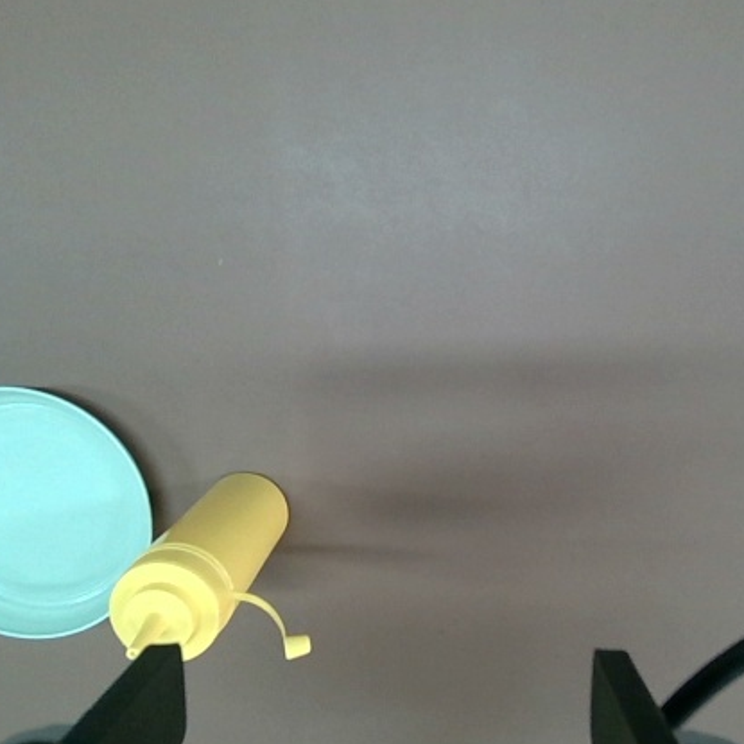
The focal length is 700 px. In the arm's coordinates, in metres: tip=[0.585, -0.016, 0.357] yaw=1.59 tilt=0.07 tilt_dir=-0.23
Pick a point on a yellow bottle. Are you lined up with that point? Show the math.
Yellow bottle: at (178, 596)
Where the gripper would land: (428, 405)
Gap right in the image ≈ -0.129 m
Gap up in the image ≈ -0.073 m
Image right, in the arm's axes = (cos(yaw), sin(yaw)) = (cos(1.59), sin(1.59)) = (-0.019, 1.000)
Image up, in the arm's axes = (-sin(yaw), cos(yaw)) = (-1.000, -0.019)
Move = gap right × image right + gap up × image up = -0.129 × (-0.019, 1.000) + (-0.073) × (-1.000, -0.019) = (0.075, -0.128) m
Target = tip + move = (0.585, -0.016) + (0.075, -0.128) = (0.660, -0.144) m
Distance to move = √(0.075² + (-0.128)²) = 0.148 m
Lined up (within 0.02 m)? 0.148 ≥ 0.02, so no
